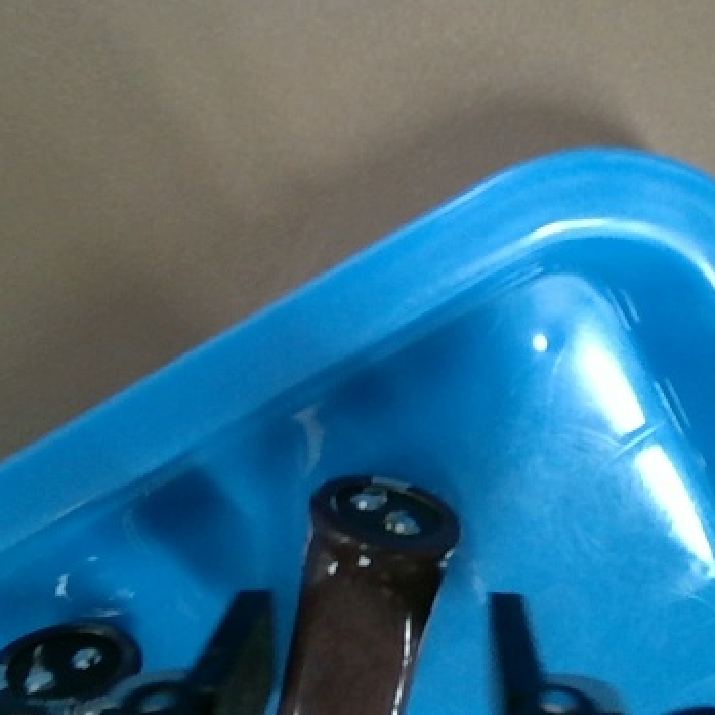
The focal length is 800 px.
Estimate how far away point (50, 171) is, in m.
0.148
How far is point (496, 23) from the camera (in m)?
0.144
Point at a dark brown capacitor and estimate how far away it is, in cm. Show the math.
Position in the image: (357, 652)
Edge pixels: (294, 631), (414, 659)
Apparent size = sqrt((414 - 294)^2 + (659 - 631)^2) = 123 px
Real size ≈ 2.3 cm
Distance = focal length * real size / apparent size = 800 * 2.3 / 123 = 15.0 cm
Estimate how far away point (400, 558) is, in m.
0.138
